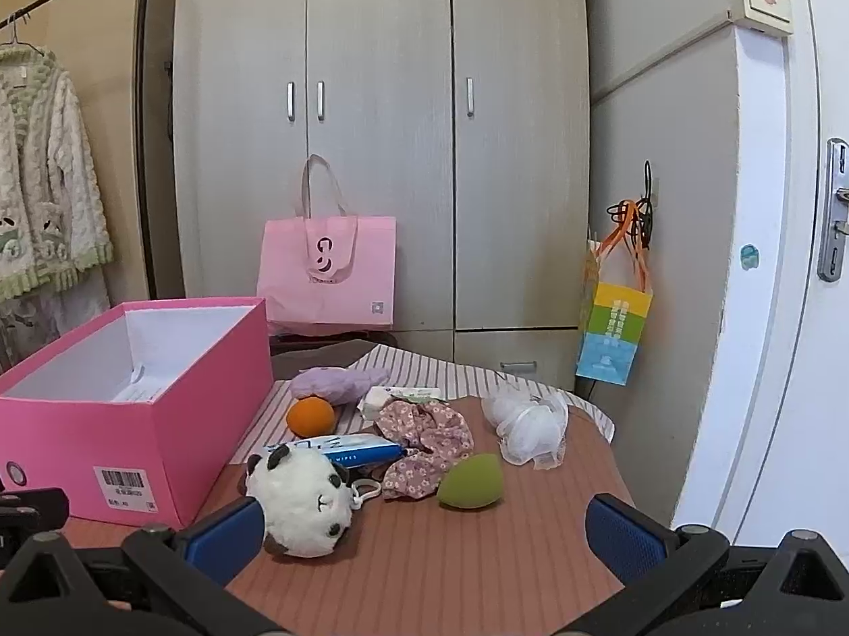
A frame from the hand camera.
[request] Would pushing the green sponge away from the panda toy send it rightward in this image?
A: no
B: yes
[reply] B
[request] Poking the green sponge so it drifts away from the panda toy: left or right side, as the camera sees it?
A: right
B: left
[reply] B
